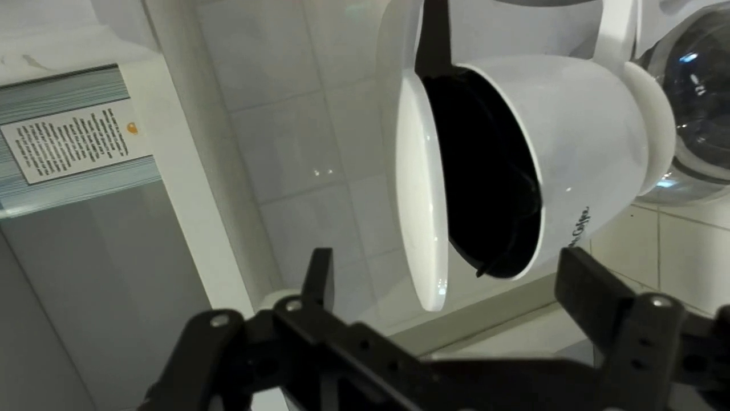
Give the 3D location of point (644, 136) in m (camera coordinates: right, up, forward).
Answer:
(0.164, 0.042, 0.247)

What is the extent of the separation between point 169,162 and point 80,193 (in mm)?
131

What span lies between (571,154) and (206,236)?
190mm

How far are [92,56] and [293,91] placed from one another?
0.324 meters

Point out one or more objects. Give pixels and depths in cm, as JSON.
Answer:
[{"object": "coffee maker", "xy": [582, 125], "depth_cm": 22.4}]

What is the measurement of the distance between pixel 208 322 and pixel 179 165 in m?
0.113

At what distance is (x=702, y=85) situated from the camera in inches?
10.68

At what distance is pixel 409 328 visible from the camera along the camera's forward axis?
0.606m

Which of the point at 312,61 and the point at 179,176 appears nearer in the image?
the point at 179,176

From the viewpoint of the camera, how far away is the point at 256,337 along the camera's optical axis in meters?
0.111

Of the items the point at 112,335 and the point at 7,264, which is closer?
the point at 7,264

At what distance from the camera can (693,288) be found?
493 mm

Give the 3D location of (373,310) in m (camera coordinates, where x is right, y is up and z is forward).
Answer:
(0.009, -0.142, 0.580)

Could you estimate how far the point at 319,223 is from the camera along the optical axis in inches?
20.64

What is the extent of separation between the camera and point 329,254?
0.151 meters

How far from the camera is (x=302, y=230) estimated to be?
520mm

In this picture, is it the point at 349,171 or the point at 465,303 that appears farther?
the point at 465,303

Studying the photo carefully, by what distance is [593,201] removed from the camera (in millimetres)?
226
